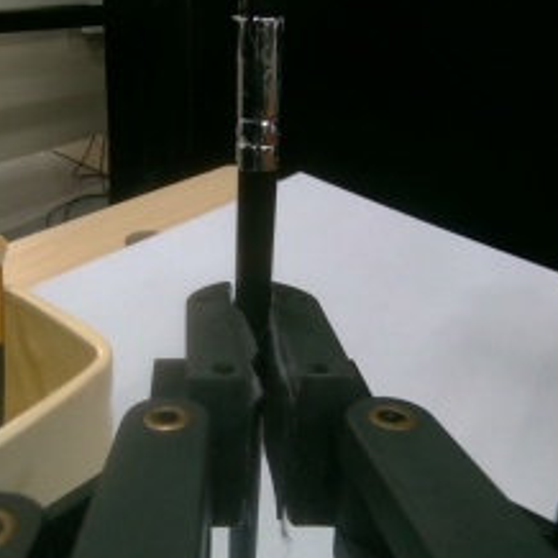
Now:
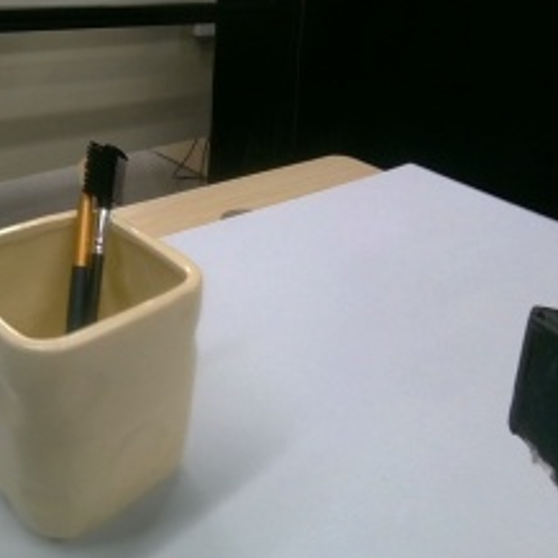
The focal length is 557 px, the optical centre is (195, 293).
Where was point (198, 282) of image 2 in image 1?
[108, 360]
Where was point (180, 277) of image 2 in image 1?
[91, 354]
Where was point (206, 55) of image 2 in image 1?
[96, 54]
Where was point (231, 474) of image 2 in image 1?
hidden
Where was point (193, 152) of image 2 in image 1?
[91, 149]
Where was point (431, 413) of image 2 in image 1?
hidden
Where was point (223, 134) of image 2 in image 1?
[120, 135]
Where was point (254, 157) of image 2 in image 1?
[153, 156]
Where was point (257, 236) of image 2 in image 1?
[161, 262]
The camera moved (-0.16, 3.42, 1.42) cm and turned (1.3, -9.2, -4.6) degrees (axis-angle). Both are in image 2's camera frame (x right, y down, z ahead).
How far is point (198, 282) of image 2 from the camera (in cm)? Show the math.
In image 1: (108, 360)
Lens distortion: small
With the camera's turn undone = (108, 360) rotated by (-1.3, 9.2, 4.6) degrees = (192, 368)
Disparity in y = 368 − 282 = 86 px
Pixels from centre = 368 − 293 = 75 px
Depth = (focal length × move down − pixels from centre × move ahead) ÷ disparity = (557 × 3.42 − 75 × 1.42) ÷ 86 = (1904.94 − 106.5) ÷ 86 = 1798.44 ÷ 86 = 20.9 cm
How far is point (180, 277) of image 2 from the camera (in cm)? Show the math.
In image 1: (91, 354)
Lens distortion: small
With the camera's turn undone = (91, 354) rotated by (-1.3, 9.2, 4.6) degrees = (176, 361)
Disparity in y = 361 − 277 = 84 px
Pixels from centre = 361 − 293 = 68 px
Depth = (focal length × move down − pixels from centre × move ahead) ÷ disparity = (557 × 3.42 − 68 × 1.42) ÷ 84 = (1904.94 − 96.56) ÷ 84 = 1808.38 ÷ 84 = 21.5 cm
